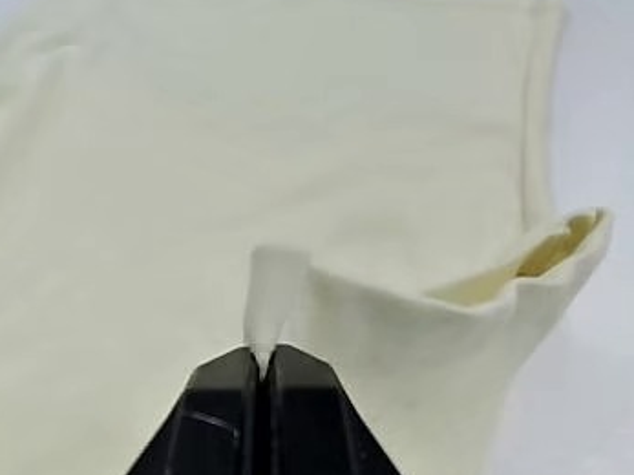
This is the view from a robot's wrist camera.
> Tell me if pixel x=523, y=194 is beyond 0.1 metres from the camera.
Yes
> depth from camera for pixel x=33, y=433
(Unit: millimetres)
157 millimetres.
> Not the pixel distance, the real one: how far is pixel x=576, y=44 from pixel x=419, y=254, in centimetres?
The distance is about 18.7 centimetres.
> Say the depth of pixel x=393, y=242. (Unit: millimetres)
Pixel x=393, y=242 sits about 195 millimetres away.
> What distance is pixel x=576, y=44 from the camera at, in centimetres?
Maybe 31.0 centimetres.
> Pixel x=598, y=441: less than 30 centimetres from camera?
Yes
